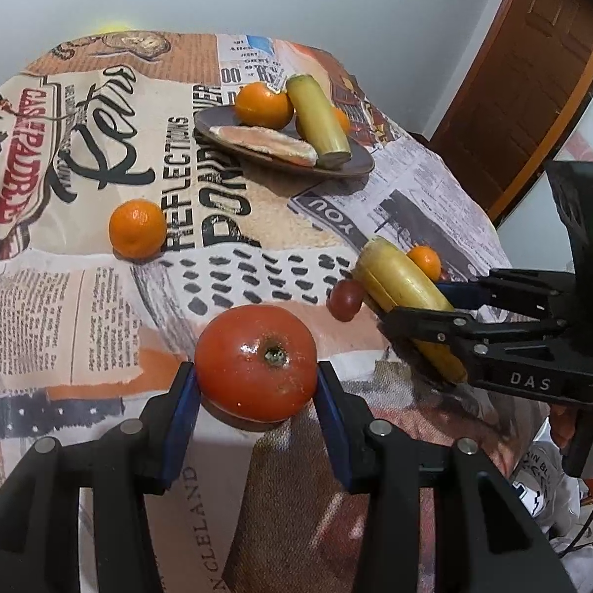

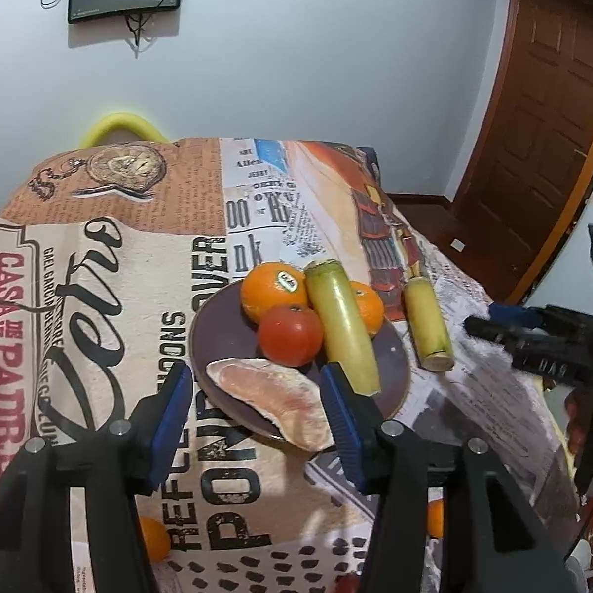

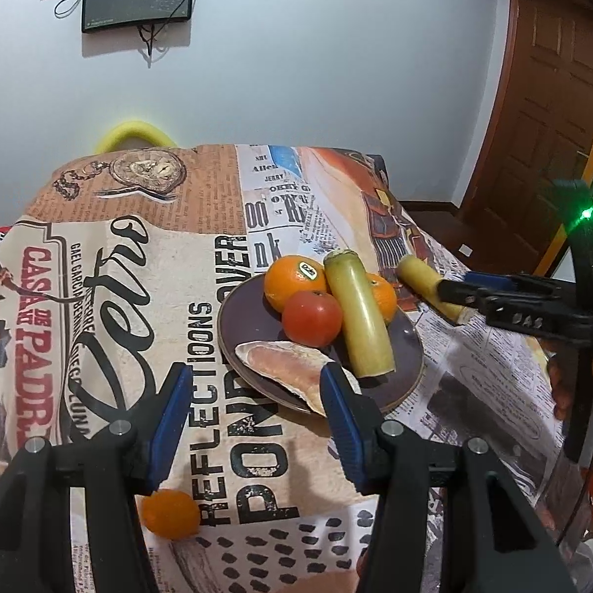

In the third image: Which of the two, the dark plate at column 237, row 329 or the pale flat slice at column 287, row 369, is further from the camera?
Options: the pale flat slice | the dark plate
the dark plate
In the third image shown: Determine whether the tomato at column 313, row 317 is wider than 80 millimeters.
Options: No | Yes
No
